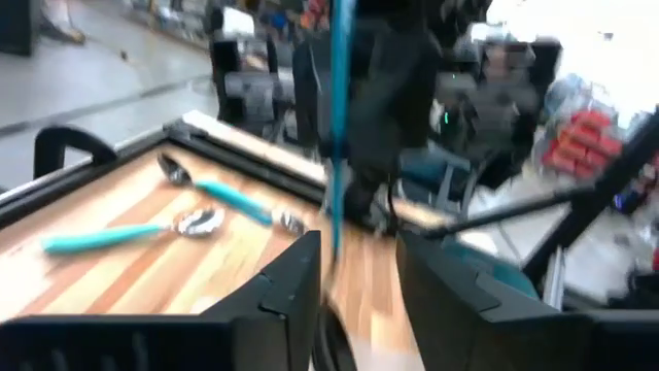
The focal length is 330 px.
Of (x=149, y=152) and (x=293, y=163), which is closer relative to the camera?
(x=149, y=152)

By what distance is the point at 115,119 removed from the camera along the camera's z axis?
7.605 ft

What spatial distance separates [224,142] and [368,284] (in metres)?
0.390

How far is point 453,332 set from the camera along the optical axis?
6.9cm

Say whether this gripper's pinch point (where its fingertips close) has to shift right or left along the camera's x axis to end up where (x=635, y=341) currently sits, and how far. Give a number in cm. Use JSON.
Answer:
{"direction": "right", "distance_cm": 2.3}

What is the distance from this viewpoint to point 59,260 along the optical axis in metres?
0.329

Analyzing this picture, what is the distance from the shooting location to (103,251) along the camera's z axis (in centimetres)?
35.8

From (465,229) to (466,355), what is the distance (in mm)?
585

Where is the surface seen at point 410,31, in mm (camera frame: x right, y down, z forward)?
(39, -79, 167)

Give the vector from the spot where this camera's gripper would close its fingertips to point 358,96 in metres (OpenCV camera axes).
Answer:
(0.001, -0.057, 0.028)

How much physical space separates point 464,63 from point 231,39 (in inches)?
5.23

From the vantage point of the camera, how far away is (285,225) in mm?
526

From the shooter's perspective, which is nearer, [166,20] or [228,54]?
[228,54]

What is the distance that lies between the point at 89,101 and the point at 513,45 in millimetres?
2939

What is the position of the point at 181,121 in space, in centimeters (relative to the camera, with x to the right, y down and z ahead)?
(-29.8, -13.3, 66.1)

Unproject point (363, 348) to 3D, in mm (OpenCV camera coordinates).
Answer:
(37, 185, 383)

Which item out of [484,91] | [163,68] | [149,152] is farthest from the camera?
[163,68]

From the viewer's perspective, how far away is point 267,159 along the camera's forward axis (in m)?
0.675

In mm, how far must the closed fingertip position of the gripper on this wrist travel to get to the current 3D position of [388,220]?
528

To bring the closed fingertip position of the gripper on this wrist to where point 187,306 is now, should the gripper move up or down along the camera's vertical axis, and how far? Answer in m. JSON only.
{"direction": "down", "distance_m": 0.103}

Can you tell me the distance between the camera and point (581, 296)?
68.1 centimetres

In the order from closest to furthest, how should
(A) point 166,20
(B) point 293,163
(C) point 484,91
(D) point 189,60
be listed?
1. (C) point 484,91
2. (B) point 293,163
3. (D) point 189,60
4. (A) point 166,20

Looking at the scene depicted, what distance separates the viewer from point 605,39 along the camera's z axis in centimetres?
427.1

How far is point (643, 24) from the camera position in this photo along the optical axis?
4.094 meters

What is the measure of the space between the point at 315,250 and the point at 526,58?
157mm

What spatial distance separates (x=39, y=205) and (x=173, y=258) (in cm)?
15.8

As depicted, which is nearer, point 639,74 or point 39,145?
point 39,145
